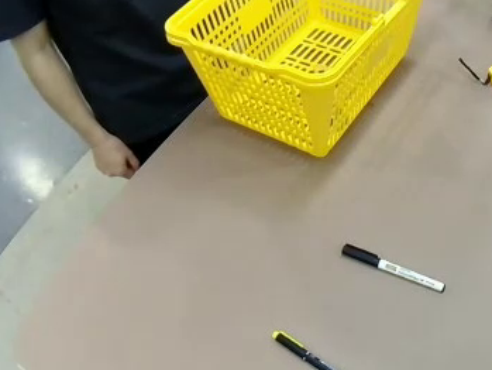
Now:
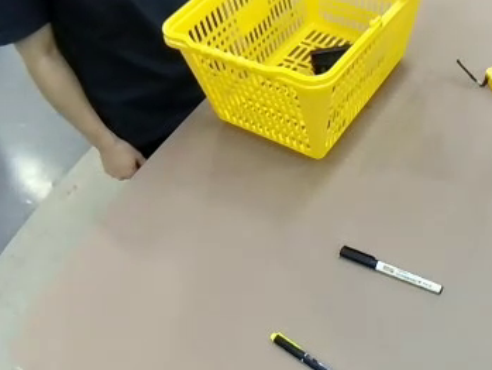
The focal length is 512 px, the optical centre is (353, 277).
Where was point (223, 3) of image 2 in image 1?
[225, 1]
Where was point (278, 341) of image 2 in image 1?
[280, 339]
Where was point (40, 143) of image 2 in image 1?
[41, 141]
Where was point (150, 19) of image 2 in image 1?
[146, 14]
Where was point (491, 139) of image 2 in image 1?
out of view
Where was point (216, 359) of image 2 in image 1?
[218, 357]
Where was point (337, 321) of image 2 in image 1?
[339, 319]
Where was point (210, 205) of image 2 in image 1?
[212, 203]
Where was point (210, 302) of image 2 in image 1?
[212, 301]
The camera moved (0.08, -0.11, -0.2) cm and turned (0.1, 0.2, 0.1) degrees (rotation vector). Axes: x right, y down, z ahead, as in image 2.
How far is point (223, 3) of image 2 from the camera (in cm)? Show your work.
Match in image 1: (225, 1)
Lens distortion: too large to triangulate
Depth ≈ 64.3 cm
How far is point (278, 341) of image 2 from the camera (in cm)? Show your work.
Match in image 1: (280, 339)
Lens distortion: small
With the camera's turn undone = (280, 339) rotated by (-0.1, -0.2, -0.1) degrees = (278, 340)
Disparity in y = 340 − 341 = -1 px, too small to triangulate
Depth ≈ 59.6 cm
